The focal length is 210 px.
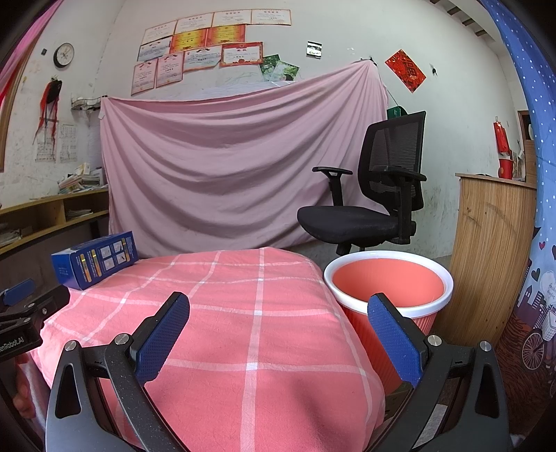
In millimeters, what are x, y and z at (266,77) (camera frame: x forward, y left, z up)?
(1085, 58, 967)

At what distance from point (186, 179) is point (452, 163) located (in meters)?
2.085

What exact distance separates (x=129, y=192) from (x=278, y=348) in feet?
4.251

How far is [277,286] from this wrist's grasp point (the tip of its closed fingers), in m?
0.201

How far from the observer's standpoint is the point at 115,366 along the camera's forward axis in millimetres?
45

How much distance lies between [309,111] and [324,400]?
132.9 centimetres

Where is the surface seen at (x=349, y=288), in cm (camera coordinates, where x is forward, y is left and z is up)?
(48.1, -17.5, -13.6)

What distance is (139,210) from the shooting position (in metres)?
1.089

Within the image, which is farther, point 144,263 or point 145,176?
point 145,176

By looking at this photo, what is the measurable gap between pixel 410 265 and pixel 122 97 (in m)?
1.842

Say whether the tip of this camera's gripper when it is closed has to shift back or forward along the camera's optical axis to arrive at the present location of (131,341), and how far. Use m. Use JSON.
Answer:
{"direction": "back", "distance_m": 0.068}

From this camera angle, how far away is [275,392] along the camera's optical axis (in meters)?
0.130

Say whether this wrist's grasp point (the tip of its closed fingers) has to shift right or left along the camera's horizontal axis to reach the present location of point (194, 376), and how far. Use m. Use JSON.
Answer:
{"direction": "left", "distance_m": 0.071}

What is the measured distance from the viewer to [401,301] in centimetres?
45.5

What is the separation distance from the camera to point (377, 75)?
1.069 meters

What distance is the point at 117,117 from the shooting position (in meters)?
0.948

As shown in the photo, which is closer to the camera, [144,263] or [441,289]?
[441,289]

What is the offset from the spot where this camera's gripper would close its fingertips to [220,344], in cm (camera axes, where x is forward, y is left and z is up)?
(5.9, 5.7, -7.6)

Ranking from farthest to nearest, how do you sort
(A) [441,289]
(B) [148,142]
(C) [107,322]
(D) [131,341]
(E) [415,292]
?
1. (B) [148,142]
2. (E) [415,292]
3. (A) [441,289]
4. (C) [107,322]
5. (D) [131,341]

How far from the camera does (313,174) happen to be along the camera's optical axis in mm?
1205

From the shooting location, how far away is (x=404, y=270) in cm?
46.6

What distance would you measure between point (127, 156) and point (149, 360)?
137.8 cm

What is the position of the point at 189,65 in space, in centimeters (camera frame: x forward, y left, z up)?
(100.6, 57.4, 110.2)

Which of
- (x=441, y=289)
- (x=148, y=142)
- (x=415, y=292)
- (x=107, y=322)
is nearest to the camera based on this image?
(x=107, y=322)

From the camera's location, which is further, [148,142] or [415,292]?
[148,142]

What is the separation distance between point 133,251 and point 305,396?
0.474m

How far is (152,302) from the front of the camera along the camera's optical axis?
0.256 metres
